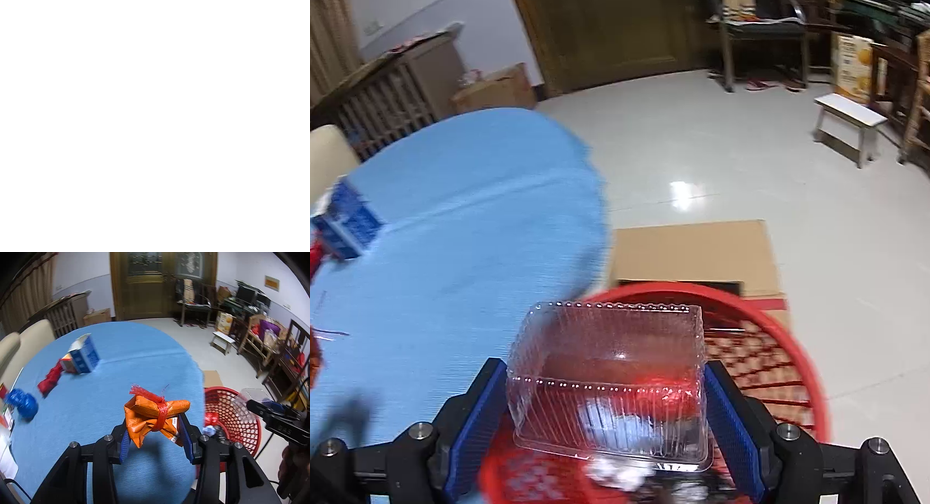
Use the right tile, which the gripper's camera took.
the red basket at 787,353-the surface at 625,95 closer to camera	the red basket at 787,353
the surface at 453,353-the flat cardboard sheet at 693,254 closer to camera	the surface at 453,353
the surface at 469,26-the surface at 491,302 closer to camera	the surface at 491,302
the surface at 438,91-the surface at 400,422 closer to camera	the surface at 400,422
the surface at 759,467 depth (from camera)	6.1 centimeters
